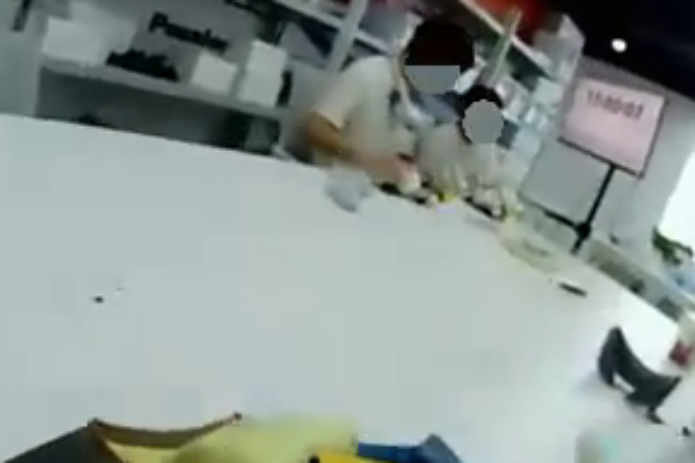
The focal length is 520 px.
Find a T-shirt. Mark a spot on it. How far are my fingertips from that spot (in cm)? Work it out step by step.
Where the fingertips would meet: at (282, 431), depth: about 12.4 cm
T-shirt: at (364, 105), depth: about 173.8 cm
Ahead = object depth - fingertip depth = 173.8 - 12.4 = 161.4 cm
Right of the fingertips: about 25.2 cm
Down from the fingertips: about -49.2 cm
Straight-line distance = sqrt(ahead^2 + right^2 + down^2) = sqrt(161.4^2 + 25.2^2 + (-49.2)^2) = 170.6 cm
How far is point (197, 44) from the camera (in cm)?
278.5
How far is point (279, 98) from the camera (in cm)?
276.9
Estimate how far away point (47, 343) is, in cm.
38.1
